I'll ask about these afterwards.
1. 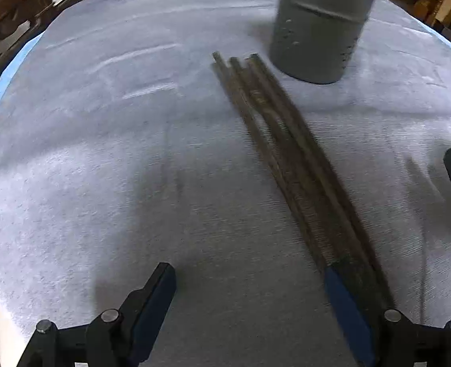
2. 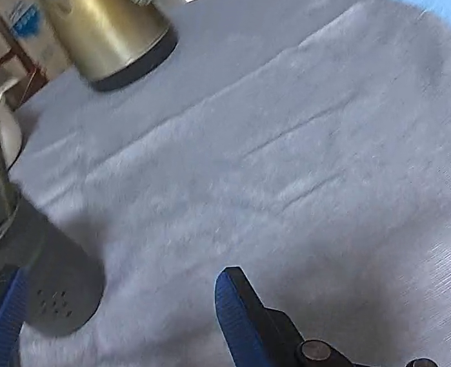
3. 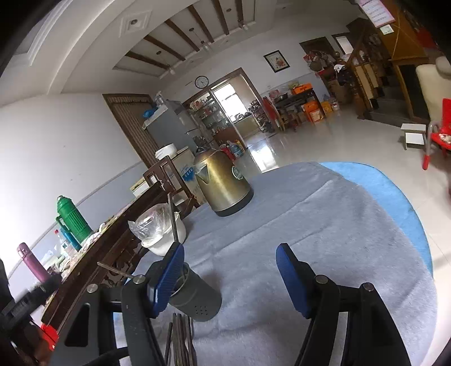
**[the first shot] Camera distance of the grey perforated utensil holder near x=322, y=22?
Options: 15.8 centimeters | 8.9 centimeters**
15.8 centimeters

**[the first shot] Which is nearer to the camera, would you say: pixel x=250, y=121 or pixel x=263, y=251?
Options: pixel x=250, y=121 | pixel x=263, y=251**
pixel x=263, y=251

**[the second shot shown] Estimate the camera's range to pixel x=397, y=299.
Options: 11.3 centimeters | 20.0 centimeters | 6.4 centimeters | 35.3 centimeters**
20.0 centimeters

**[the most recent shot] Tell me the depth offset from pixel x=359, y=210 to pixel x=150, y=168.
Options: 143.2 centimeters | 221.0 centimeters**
143.2 centimeters

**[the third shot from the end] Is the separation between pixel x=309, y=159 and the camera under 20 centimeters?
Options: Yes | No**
Yes

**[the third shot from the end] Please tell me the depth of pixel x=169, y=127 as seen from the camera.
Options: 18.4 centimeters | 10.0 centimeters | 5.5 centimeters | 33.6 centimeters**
18.4 centimeters

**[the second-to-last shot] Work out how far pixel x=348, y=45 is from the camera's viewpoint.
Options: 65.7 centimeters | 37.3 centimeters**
37.3 centimeters

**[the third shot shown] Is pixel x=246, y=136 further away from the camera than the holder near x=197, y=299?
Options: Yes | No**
Yes

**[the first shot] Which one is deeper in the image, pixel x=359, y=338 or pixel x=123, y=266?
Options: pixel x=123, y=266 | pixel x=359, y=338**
pixel x=123, y=266

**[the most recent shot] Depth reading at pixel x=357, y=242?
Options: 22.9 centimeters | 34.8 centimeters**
22.9 centimeters

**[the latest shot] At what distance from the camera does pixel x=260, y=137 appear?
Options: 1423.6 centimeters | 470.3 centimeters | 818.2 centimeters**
470.3 centimeters

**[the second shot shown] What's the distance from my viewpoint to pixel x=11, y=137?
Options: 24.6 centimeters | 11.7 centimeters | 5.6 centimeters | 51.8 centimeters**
51.8 centimeters

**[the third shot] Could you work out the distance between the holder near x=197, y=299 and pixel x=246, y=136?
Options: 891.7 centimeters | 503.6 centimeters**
503.6 centimeters

